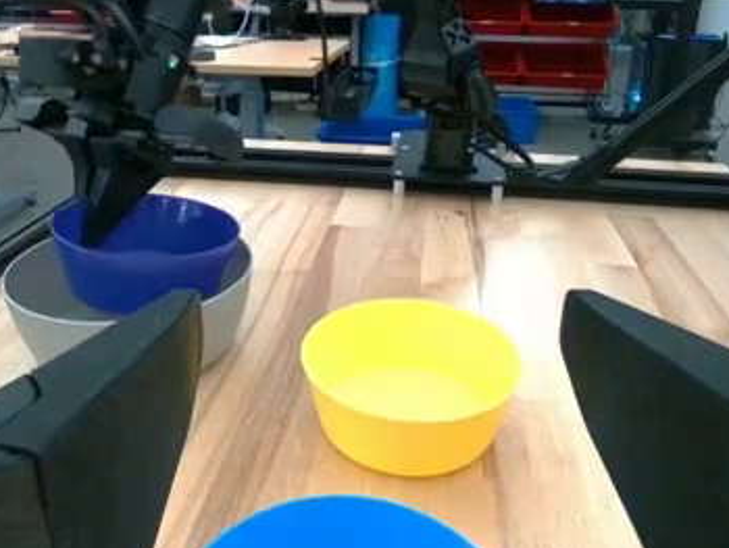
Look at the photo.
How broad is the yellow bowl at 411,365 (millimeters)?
A gripper closing on the yellow bowl at 411,365 needs an opening of about 106 mm.
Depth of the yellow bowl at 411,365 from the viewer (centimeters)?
The yellow bowl at 411,365 sits 41.8 cm from the camera.
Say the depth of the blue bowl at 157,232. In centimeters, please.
Seen from the camera, the blue bowl at 157,232 lies at a depth of 49.4 cm.
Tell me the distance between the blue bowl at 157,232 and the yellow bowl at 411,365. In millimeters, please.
The 3D distance between the blue bowl at 157,232 and the yellow bowl at 411,365 comes to 208 mm.
